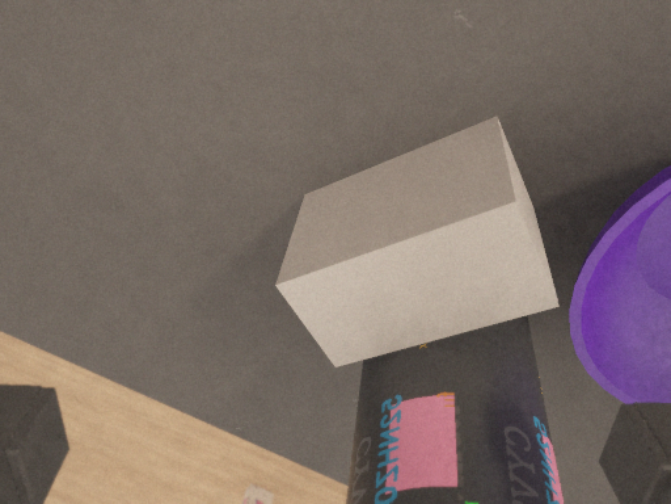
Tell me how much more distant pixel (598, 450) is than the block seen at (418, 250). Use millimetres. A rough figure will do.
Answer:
106 millimeters.
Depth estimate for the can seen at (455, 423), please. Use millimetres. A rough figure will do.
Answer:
135 millimeters.
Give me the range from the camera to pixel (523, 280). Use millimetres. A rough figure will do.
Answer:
140 millimeters.
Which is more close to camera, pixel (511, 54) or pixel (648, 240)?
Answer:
Pixel (511, 54).
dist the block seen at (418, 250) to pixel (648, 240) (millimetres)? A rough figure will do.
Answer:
84 millimeters.
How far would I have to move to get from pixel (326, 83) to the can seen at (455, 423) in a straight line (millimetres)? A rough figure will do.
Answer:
96 millimeters.
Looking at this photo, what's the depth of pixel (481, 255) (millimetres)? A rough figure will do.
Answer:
137 millimeters.
